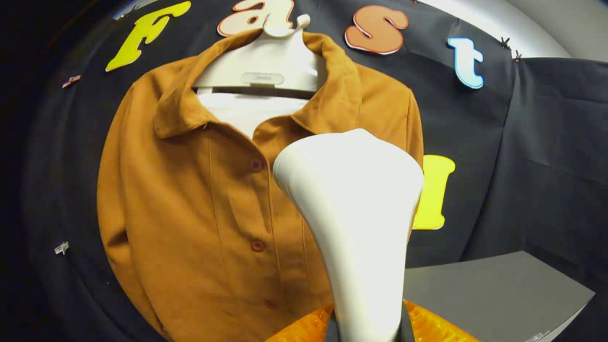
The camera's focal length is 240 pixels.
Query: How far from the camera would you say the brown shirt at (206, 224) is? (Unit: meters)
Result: approx. 0.240 m
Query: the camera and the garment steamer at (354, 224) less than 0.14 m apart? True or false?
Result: true
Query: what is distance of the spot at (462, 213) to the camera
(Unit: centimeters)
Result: approx. 82.8 cm
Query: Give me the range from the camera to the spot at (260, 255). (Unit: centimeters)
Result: approx. 24.6 cm
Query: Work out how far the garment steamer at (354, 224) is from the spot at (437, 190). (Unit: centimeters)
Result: approx. 81.8 cm
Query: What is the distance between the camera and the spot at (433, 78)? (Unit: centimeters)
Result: approx. 68.4 cm
